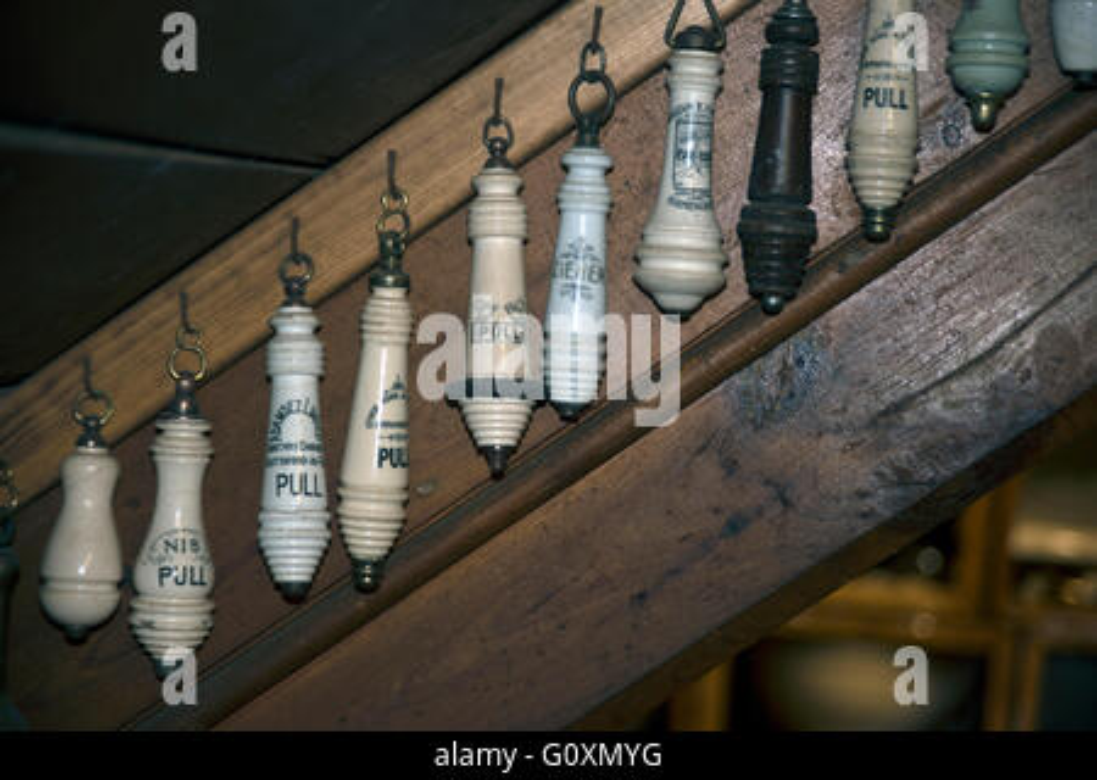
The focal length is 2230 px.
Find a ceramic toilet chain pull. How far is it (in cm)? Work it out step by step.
Location: (379, 405)
Endpoints: (364, 591), (393, 152)
Apparent size = √((393 − 364)² + (591 − 152)²) = 440 px
True size ≈ 18.5 cm
Distance from the camera = focal length × true size / apparent size = 2230 × 18.5 / 440 = 93.8 cm
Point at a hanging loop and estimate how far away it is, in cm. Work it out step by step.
Location: (393, 208)
Endpoints: (391, 149), (401, 244)
Apparent size = √((401 − 391)² + (244 − 149)²) = 96 px
True size ≈ 4.1 cm
Distance from the camera = focal length × true size / apparent size = 2230 × 4.1 / 96 = 95.2 cm
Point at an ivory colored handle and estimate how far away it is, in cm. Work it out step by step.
Location: (498, 318)
Endpoints: (498, 169), (498, 474)
Apparent size = 474 − 169 = 305 px
True size ≈ 12.7 cm
Distance from the camera = focal length × true size / apparent size = 2230 × 12.7 / 305 = 92.9 cm
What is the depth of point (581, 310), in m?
0.92
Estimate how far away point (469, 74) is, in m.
0.95
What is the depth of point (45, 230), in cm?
86.6
